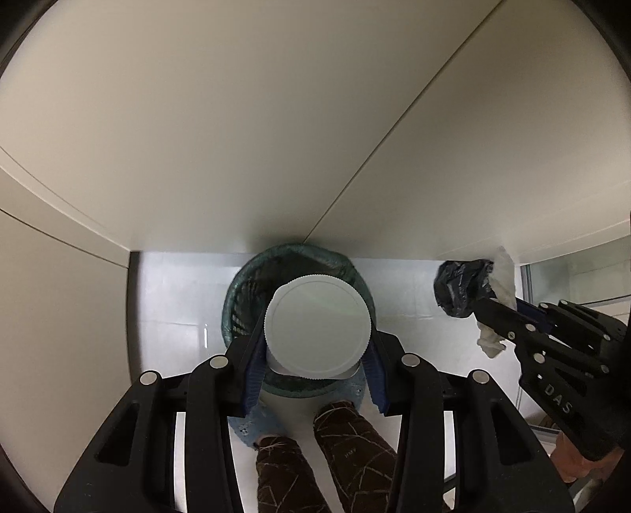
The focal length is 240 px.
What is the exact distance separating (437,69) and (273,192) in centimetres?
20.2

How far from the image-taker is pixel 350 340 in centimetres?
7.8

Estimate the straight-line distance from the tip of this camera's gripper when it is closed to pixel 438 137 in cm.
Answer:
16.5

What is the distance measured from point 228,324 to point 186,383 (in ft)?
1.059

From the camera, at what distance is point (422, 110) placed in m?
0.129

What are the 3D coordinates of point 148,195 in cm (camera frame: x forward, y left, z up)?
(23.4, 19.6, 7.5)

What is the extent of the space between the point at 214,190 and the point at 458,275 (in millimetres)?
790

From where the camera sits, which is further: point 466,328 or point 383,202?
point 466,328

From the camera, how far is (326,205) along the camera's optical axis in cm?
29.4

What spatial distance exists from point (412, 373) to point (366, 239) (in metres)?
0.398

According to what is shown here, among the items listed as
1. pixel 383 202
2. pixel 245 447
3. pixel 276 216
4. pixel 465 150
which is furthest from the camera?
pixel 245 447

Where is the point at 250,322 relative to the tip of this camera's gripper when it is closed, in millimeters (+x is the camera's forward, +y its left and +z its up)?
(350, 130, -96)

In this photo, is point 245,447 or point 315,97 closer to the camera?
point 315,97

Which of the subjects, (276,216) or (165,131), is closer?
(165,131)

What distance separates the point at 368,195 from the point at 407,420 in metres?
0.247

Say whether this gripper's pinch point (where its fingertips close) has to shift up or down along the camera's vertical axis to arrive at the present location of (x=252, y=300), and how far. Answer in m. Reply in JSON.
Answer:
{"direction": "down", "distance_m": 0.049}

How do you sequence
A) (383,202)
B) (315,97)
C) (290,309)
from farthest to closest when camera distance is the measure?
(383,202), (315,97), (290,309)

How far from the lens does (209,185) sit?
231 millimetres

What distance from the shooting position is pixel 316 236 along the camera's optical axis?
16.69 inches

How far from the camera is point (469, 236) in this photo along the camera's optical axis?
1.409 ft

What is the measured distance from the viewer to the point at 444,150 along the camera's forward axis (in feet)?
0.561

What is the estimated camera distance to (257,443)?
0.482 metres

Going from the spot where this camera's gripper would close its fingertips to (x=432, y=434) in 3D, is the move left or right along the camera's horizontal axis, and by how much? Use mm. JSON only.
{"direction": "right", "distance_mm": 30}

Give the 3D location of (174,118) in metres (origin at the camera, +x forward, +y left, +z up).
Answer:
(0.127, 0.096, 0.098)

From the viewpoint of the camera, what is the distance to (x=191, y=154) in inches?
6.81

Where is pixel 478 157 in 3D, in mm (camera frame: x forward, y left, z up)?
(171, -151, 93)

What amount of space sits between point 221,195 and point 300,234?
0.592ft
